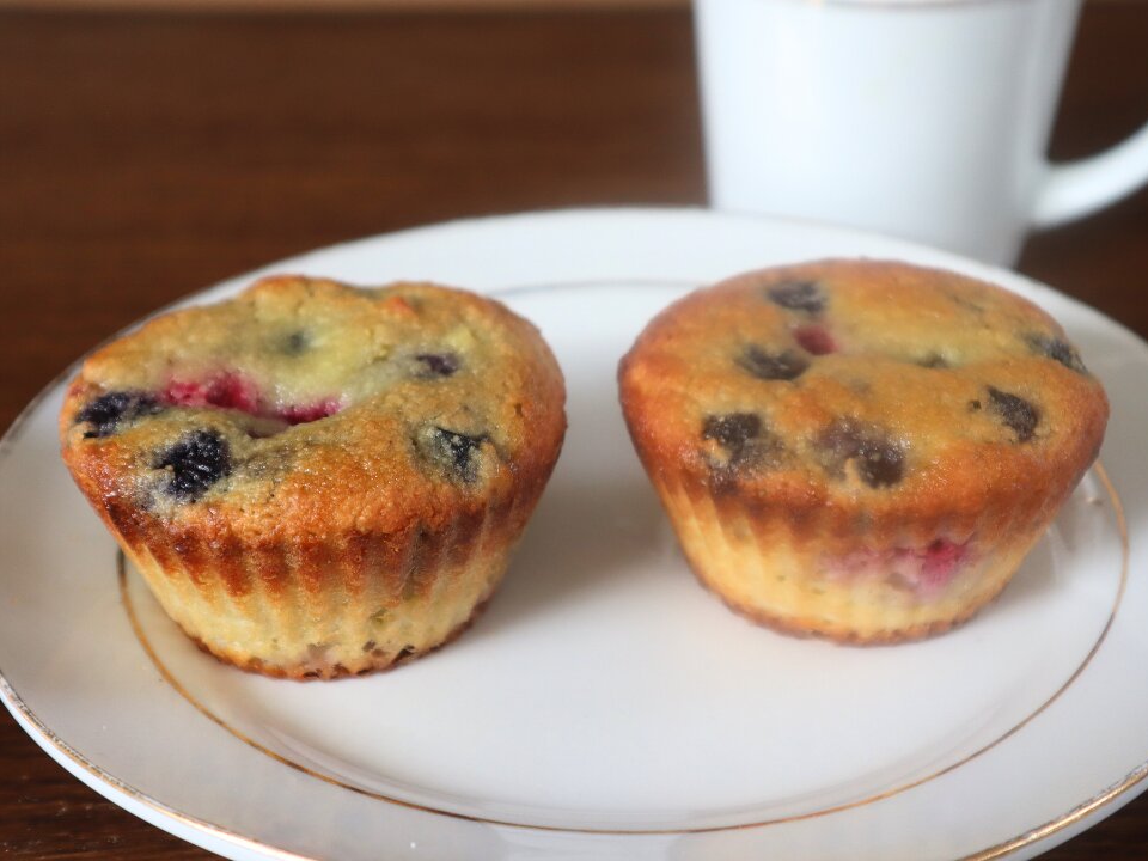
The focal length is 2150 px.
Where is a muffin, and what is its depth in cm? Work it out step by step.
Location: (317, 466)
Opposite edges: (78, 484), (561, 443)
Size in pixels = √((561 - 78)² + (484 - 443)²) = 485 px
Physical size ≈ 7.0 cm
Depth = focal length · physical size / size in pixels = 2150 · 7.0 / 485 = 31.0 cm
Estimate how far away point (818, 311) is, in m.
0.334
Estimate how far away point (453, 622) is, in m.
0.320
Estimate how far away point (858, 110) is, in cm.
38.8
